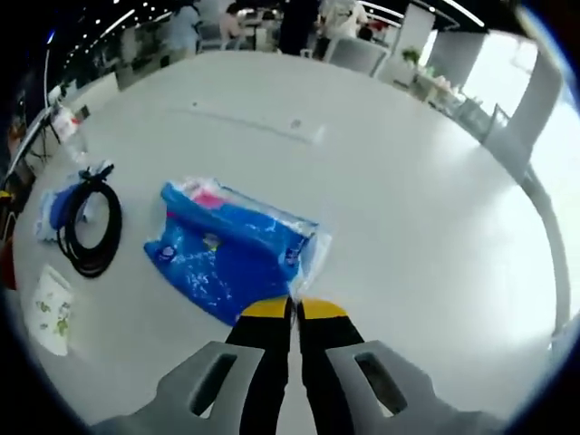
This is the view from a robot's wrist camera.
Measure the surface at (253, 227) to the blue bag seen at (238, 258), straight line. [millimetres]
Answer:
23
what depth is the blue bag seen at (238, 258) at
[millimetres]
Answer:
122
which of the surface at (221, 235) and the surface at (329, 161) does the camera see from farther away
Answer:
surface at (329, 161)
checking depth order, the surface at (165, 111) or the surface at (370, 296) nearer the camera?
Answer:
surface at (370, 296)
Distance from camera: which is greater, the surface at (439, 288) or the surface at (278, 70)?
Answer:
surface at (278, 70)
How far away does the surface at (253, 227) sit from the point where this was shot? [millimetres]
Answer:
126
